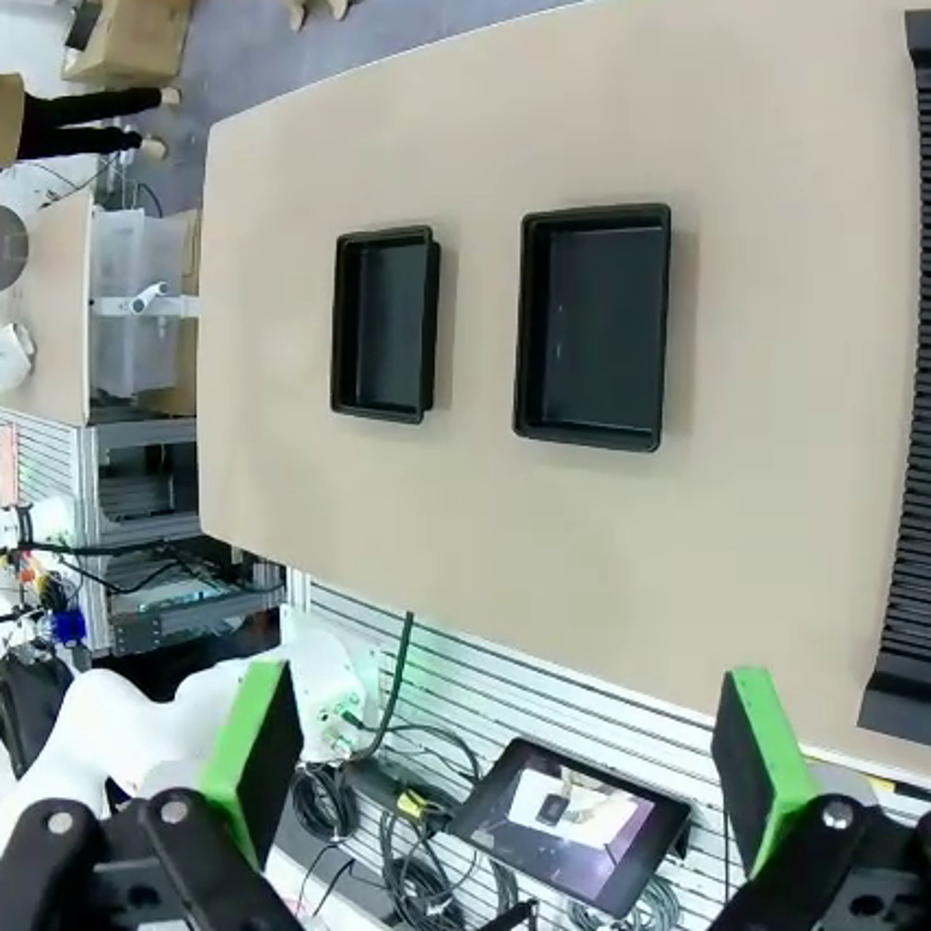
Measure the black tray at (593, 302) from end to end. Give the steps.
Actual size ≈ 19.0 cm
Opposite edges: (587, 444), (598, 208)
Apparent size = √((598 − 587)² + (444 − 208)²) = 236 px
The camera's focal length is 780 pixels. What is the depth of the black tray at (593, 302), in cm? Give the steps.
Distance from the camera = focal length × actual size / apparent size = 780 × 19.0 / 236 = 62.8 cm
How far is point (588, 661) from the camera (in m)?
0.68
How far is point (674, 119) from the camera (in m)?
0.57
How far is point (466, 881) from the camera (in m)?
1.00
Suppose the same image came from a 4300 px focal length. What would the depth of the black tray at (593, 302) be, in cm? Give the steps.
Distance from the camera = focal length × actual size / apparent size = 4300 × 19.0 / 236 = 346.2 cm
